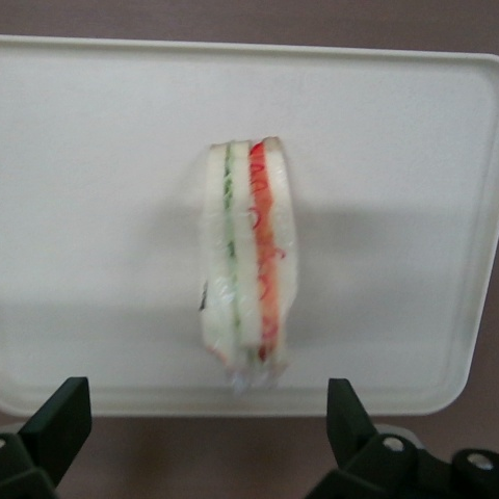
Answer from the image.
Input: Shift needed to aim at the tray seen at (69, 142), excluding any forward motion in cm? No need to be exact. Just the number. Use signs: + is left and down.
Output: [10, -11]
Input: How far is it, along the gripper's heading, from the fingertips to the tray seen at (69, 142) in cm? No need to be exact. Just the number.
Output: 12
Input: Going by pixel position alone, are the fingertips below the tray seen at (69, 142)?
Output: yes
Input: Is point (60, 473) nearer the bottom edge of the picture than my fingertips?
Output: yes
